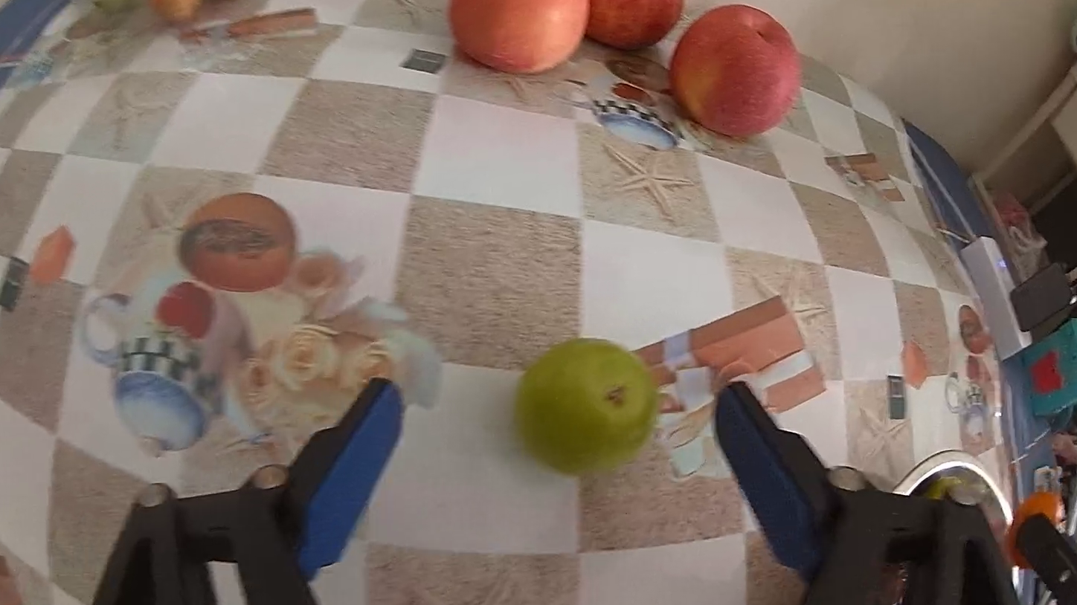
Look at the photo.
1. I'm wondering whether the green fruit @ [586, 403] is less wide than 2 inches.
yes
